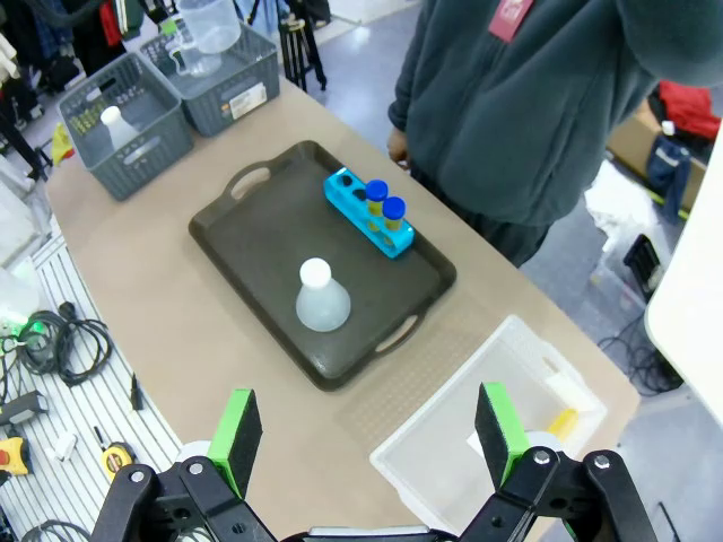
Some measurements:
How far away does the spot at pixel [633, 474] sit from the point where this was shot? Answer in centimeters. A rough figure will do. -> 130 centimetres
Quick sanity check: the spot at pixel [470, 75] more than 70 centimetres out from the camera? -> no
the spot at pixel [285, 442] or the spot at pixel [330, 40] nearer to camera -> the spot at pixel [285, 442]
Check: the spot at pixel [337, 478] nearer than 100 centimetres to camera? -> yes
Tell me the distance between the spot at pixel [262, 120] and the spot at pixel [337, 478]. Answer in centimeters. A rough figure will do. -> 69 centimetres
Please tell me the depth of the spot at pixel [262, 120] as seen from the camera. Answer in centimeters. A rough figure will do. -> 80 centimetres
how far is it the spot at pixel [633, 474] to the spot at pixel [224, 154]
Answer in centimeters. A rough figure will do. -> 184 centimetres
